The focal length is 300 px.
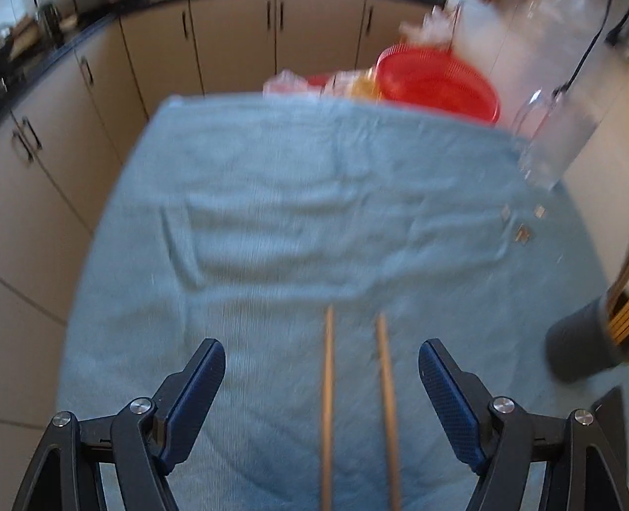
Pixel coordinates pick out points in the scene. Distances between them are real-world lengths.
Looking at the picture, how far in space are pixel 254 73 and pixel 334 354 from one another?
1387 millimetres

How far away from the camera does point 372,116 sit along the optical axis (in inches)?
16.39

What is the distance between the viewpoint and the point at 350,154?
14.45 inches

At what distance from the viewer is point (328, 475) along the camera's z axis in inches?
7.47

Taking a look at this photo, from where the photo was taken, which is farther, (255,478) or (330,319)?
(330,319)

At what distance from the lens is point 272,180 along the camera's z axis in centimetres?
33.5

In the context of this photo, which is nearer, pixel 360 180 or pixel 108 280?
pixel 108 280

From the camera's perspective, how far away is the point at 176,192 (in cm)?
31.8

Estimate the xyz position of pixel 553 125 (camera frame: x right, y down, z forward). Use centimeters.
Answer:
(34.7, -19.4, 31.0)

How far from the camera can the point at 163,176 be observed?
0.332 m

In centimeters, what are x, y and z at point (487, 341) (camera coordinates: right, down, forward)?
(16.9, 8.3, 25.4)

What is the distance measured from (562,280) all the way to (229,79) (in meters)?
1.475

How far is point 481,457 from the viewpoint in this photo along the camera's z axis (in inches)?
2.21

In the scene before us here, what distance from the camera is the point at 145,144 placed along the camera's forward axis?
363mm

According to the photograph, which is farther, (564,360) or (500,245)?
(500,245)

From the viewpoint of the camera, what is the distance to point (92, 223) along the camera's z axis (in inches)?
39.58

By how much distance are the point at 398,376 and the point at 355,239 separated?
13.9 centimetres

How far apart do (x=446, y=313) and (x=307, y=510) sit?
216mm

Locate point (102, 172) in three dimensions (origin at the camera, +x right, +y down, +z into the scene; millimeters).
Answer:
(-912, -361, 1036)

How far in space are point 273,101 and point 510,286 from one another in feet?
1.356

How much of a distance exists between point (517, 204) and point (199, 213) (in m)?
0.408

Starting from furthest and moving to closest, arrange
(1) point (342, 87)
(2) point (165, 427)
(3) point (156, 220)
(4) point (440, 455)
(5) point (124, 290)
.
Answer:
1. (1) point (342, 87)
2. (3) point (156, 220)
3. (5) point (124, 290)
4. (4) point (440, 455)
5. (2) point (165, 427)

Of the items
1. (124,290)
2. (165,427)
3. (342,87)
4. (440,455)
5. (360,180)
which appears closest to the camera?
(165,427)
